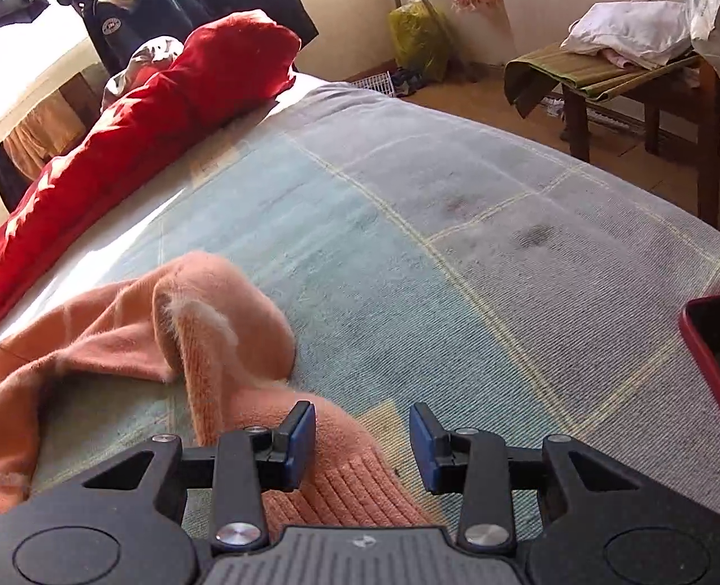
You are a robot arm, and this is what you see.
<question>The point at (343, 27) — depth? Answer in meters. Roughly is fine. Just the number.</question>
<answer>2.09</answer>
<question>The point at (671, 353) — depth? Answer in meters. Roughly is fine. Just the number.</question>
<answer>0.15</answer>
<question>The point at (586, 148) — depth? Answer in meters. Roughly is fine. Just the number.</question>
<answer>0.88</answer>
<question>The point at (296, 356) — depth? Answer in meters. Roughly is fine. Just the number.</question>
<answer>0.22</answer>
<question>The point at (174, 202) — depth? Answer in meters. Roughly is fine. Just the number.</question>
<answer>0.49</answer>
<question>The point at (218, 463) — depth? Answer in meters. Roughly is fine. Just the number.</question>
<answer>0.08</answer>
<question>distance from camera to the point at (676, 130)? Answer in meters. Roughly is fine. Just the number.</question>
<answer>0.92</answer>
